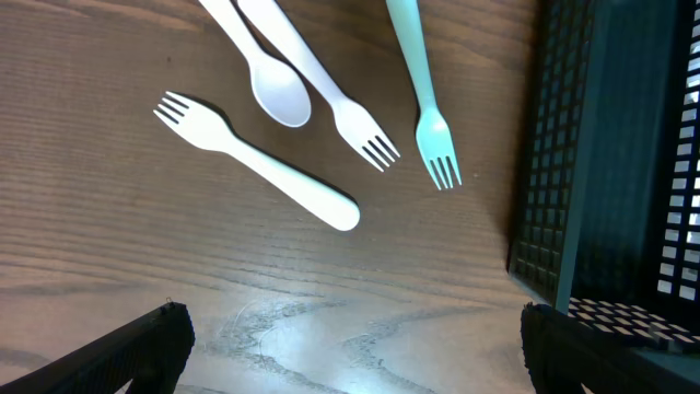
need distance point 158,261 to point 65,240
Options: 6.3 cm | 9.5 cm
6.3 cm
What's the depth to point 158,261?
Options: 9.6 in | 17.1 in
9.6 in
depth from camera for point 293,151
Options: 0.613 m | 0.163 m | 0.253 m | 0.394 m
0.253 m
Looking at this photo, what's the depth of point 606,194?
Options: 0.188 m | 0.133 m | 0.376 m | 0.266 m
0.266 m
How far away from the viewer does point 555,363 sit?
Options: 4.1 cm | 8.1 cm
8.1 cm
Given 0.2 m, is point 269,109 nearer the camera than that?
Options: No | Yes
No
